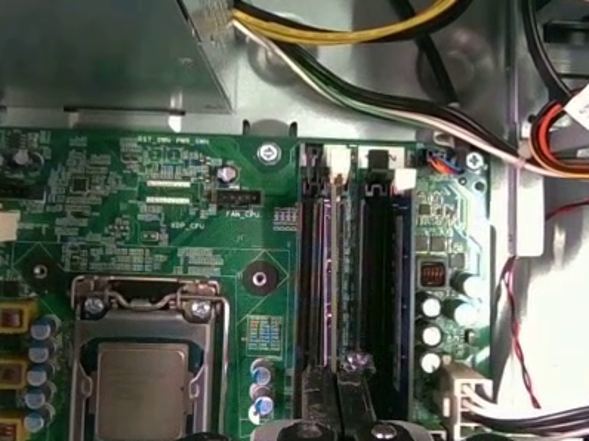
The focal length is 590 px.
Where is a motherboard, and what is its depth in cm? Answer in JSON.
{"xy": [58, 302], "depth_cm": 19.9}
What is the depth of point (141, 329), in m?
0.20
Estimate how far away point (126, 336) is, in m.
0.20
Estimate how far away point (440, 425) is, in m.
0.19
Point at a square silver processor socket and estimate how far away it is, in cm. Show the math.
Location: (141, 386)
Opposite edges: (94, 393), (189, 395)
Span in pixels = sqrt((189 - 94)**2 + (395 - 393)**2) = 95 px
Physical span ~ 3.1 cm
Distance = focal length * physical span / span in pixels = 590 * 3.1 / 95 = 19.3 cm
